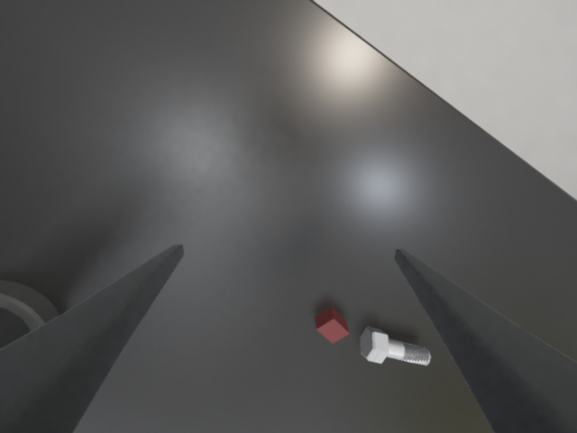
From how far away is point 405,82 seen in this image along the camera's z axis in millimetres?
201

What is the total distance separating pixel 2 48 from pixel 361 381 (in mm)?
484

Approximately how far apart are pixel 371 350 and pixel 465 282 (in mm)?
124

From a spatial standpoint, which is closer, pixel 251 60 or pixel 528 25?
pixel 251 60

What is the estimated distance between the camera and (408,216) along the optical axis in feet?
0.815

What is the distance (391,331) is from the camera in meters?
0.311

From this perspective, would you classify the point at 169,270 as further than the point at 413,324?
No

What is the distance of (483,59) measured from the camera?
99.3 centimetres

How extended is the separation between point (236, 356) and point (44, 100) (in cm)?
31.8

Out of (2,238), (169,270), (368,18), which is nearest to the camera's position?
(169,270)

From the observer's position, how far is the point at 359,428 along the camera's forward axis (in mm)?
396

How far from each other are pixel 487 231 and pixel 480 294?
0.265ft

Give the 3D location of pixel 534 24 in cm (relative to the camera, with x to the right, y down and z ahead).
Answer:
(89.1, -69.5, 95.0)

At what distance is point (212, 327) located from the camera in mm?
306

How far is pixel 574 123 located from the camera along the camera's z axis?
1.093m

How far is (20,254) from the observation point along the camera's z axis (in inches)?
10.33

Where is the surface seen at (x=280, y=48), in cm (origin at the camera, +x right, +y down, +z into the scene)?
(-0.6, -12.3, 19.1)
